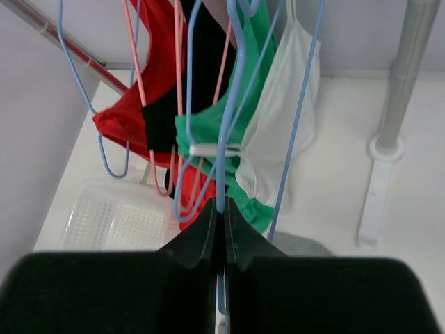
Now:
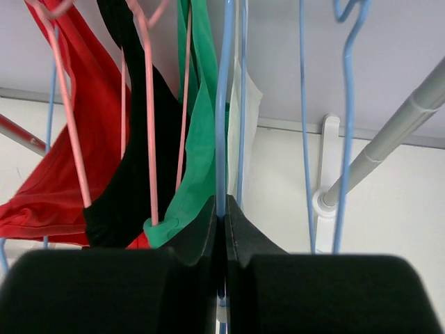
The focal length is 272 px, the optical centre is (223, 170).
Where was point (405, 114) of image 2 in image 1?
[409, 13]
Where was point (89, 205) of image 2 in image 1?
[145, 105]
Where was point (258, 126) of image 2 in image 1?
[321, 75]
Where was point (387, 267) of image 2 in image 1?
on the gripper
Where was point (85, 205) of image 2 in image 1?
[143, 105]
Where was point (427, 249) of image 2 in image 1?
out of view
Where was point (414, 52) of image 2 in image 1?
out of view
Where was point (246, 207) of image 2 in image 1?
[302, 151]
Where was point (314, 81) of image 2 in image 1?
[376, 17]
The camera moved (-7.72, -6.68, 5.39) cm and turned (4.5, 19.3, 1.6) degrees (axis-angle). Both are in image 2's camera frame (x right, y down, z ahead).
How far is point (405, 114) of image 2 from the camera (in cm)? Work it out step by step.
In image 1: (409, 13)
Lens distortion: small
With the camera's turn undone = (409, 13) rotated by (-4.5, -19.3, -1.6) degrees = (289, 57)
Shift in x = 289 - 405 = -116 px
Pixels from centre = 289 - 223 = 66 px
Depth = (focal length × move right - pixels from centre × move ahead) / shift = (272 × (-7.72) - 66 × 5.39) / (-116) = (-2099.84 - 355.74) / (-116) = -2455.58 / (-116) = 21.2 cm
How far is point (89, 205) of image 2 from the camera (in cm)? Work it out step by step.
In image 1: (145, 105)
Lens distortion: small
With the camera's turn undone = (145, 105) rotated by (-4.5, -19.3, -1.6) degrees = (31, 122)
Shift in y = 122 - 205 = -83 px
Pixels from centre = 122 - 170 = -48 px
Depth = (focal length × move down - pixels from centre × move ahead) / shift = (272 × (-6.68) - (-48) × 5.39) / (-83) = (-1816.96 - (-258.72)) / (-83) = -1558.24 / (-83) = 18.8 cm
